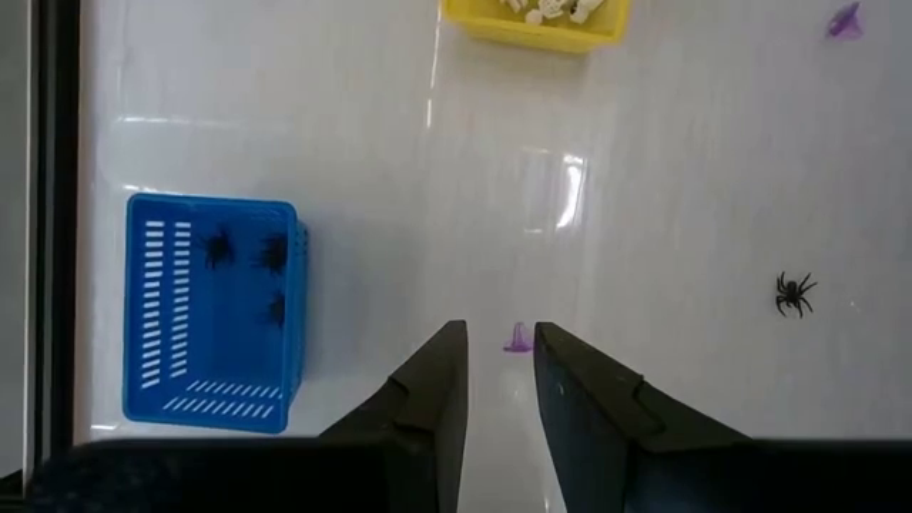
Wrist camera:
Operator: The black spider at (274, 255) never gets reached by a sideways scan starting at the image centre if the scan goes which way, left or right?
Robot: right
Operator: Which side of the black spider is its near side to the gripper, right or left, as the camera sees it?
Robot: right
